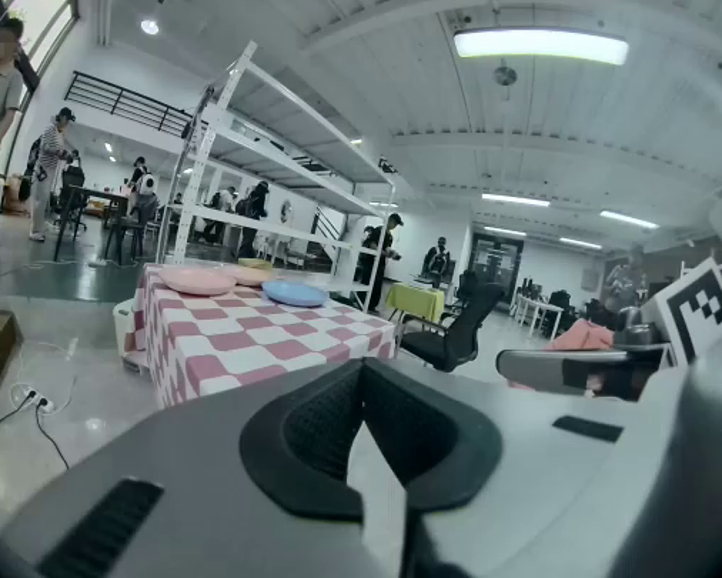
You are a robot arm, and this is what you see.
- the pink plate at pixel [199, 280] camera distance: 0.62 meters
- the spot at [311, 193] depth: 1.89 meters
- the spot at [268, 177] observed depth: 1.64 meters
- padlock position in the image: not found
